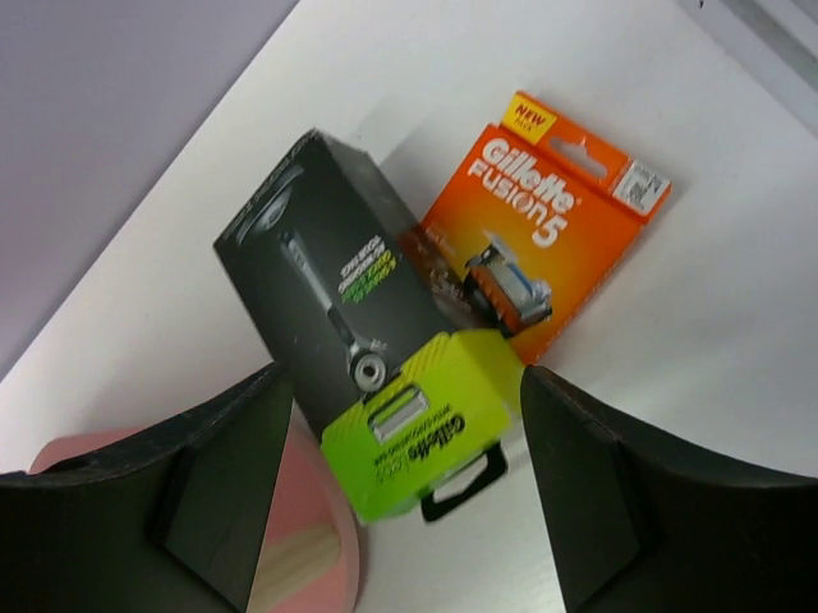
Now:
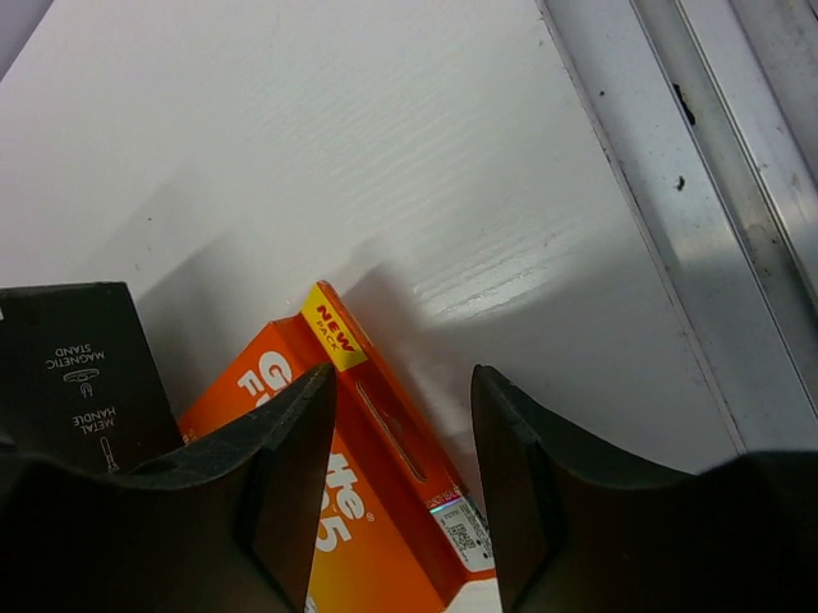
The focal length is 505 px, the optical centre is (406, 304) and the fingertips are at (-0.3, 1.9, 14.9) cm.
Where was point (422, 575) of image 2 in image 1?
[621, 214]
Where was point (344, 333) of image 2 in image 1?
[538, 113]
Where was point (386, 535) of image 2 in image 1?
[593, 204]
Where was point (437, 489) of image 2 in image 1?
[615, 173]
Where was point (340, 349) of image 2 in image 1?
[535, 126]
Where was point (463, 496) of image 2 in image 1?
[635, 160]
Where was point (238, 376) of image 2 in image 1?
[467, 167]
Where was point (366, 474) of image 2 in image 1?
[571, 177]
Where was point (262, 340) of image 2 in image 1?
[484, 137]
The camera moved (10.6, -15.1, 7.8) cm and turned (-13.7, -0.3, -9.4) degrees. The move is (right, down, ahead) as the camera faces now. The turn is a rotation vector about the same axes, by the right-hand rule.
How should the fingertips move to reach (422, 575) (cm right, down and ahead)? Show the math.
Match in image 1: (621, 214)
Lens distortion: small
With the camera's turn undone = (621, 214) rotated by (13.7, 0.3, 9.4) degrees = (662, 122)
Shift in y = 122 − 575 = -453 px
Pixels from centre = 122 − 304 = -182 px
Depth = (focal length × move down − pixels from centre × move ahead) / shift = (505 × (-15.1) − (-182) × 7.8) / (-453) = (-7625.5 − (-1419.6)) / (-453) = -6205.9 / (-453) = 13.7 cm
Right of the camera = (x − centre x) × depth / focal length = (422 − 406) × 13.7 / 505 = 0.4 cm
Down from the camera = (y − centre y) × depth / focal length = (575 − 304) × 13.7 / 505 = 7.4 cm
Offset = (right, down, depth) − fingertips = (0.4, 7.4, 13.7) − (-0.3, 1.9, 14.9) = (0.7, 5.5, -1.2) cm
Is that point where the fingertips would close? no
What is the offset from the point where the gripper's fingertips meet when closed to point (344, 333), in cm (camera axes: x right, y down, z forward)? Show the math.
Match in image 1: (538, 113)
Lens distortion: small
With the camera's turn undone = (538, 113) rotated by (13.7, 0.3, 9.4) degrees = (602, -13)
Shift in y = -13 − 333 = -346 px
Pixels from centre = -13 − 304 = -317 px
Depth = (focal length × move down − pixels from centre × move ahead) / shift = (505 × (-15.1) − (-317) × 7.8) / (-346) = (-7625.5 − (-2472.6)) / (-346) = -5152.9 / (-346) = 14.9 cm
Right of the camera = (x − centre x) × depth / focal length = (344 − 406) × 14.9 / 505 = -1.8 cm
Down from the camera = (y − centre y) × depth / focal length = (333 − 304) × 14.9 / 505 = 0.9 cm
Offset = (right, down, depth) − fingertips = (-1.8, 0.9, 14.9) − (-0.3, 1.9, 14.9) = (-1.5, -1.0, 0.0) cm
Is that point where the fingertips would close? maybe
